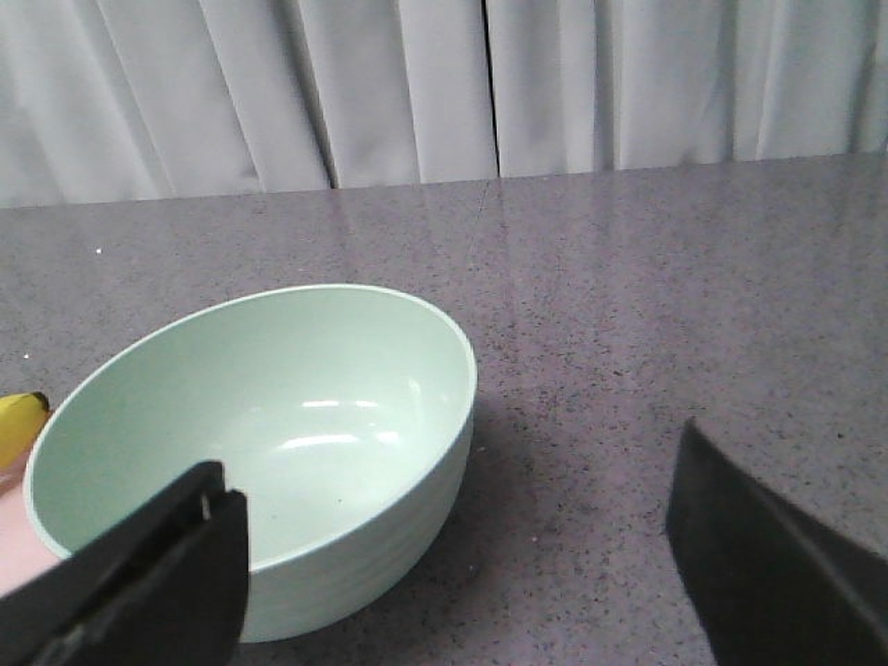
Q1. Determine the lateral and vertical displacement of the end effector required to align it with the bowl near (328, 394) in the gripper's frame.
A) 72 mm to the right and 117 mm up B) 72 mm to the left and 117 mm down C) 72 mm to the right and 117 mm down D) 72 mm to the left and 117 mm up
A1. B

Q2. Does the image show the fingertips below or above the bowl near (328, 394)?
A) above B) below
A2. B

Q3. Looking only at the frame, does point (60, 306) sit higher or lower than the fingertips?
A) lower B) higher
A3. B

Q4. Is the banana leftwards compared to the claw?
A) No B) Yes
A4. B

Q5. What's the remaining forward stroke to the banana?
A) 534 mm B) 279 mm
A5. B

